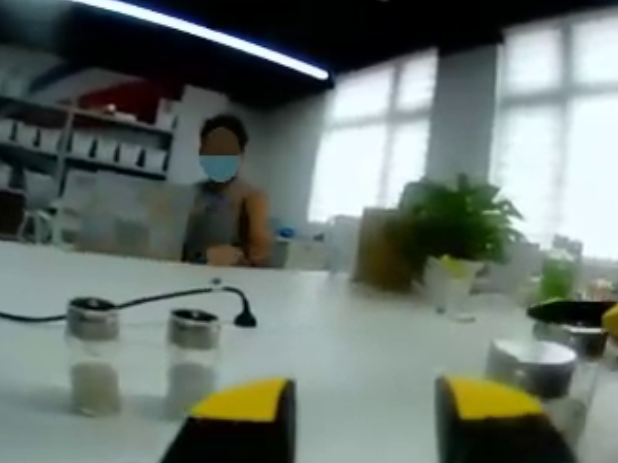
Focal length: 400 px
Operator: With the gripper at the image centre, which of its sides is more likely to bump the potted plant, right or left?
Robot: Right.
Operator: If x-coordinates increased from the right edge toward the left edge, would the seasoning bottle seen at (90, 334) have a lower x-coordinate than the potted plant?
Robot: No.
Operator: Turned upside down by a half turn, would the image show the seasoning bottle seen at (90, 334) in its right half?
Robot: Yes.
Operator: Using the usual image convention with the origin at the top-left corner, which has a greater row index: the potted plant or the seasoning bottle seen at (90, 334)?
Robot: The seasoning bottle.
